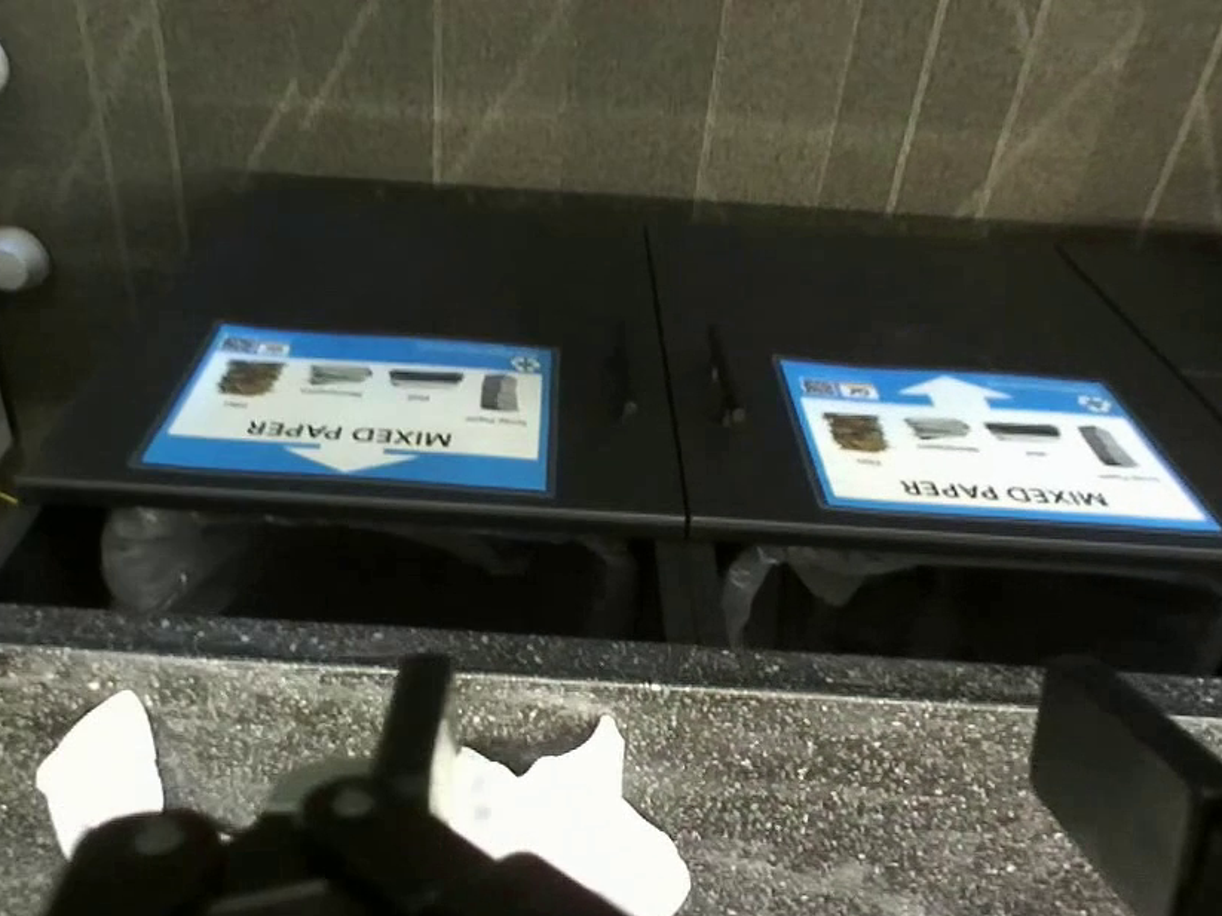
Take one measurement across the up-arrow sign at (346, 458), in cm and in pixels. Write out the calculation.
True size ≈ 7.6 cm
Edges: (303, 458), (413, 458)
Apparent size = 413 - 303 = 110 px
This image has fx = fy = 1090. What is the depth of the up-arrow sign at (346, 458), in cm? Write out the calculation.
Depth = focal length × true size / apparent size = 1090 × 7.6 / 110 = 75.3 cm
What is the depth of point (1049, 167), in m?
1.21
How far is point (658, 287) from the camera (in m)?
1.01
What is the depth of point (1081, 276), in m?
1.07
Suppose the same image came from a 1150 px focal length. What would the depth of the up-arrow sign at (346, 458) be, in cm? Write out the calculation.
Depth = focal length × true size / apparent size = 1150 × 7.6 / 110 = 79.5 cm
